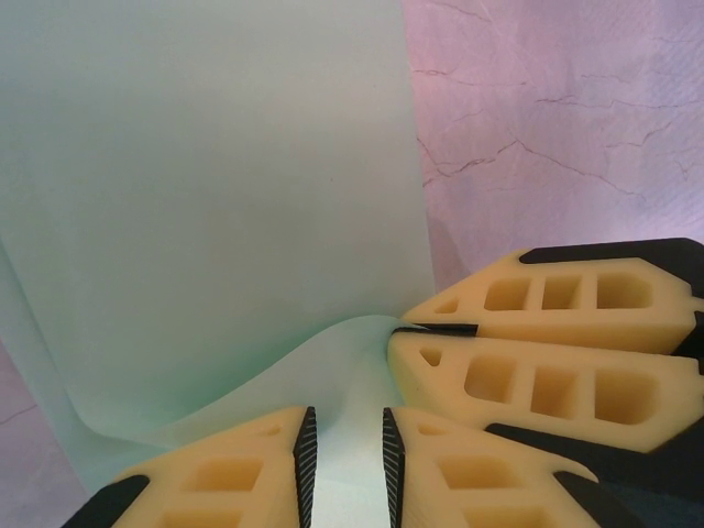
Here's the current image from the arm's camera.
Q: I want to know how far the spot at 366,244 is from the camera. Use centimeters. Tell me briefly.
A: 11.2 centimeters or so.
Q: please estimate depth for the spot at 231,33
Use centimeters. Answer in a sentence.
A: I'd estimate 8.3 centimeters.
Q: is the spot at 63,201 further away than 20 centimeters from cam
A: No
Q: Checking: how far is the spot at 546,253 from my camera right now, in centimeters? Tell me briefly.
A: Roughly 11.0 centimeters.
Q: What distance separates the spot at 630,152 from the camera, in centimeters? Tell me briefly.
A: 18.3 centimeters or so.
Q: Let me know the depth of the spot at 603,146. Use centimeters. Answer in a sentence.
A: The depth is 17.0 centimeters.
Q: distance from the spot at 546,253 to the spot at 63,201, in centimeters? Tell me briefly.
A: About 10.6 centimeters.
